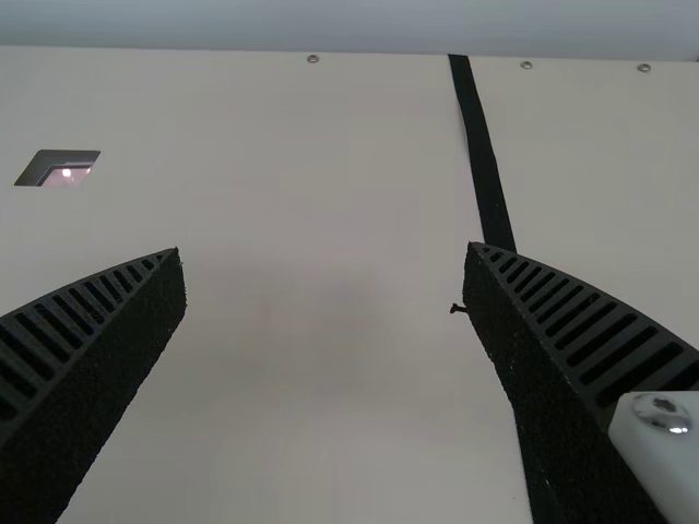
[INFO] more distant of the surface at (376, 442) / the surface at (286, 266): The surface at (286, 266).
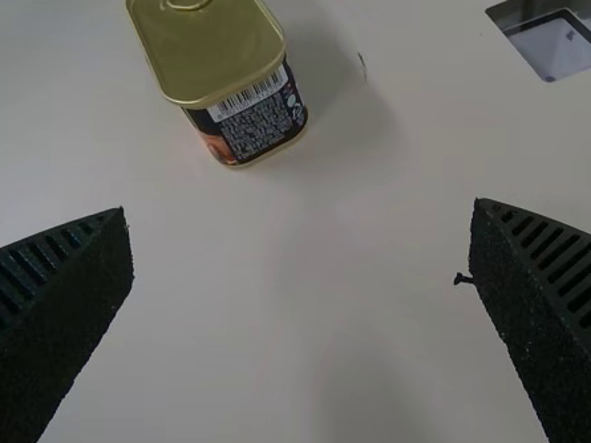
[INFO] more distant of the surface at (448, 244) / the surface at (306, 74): The surface at (306, 74).
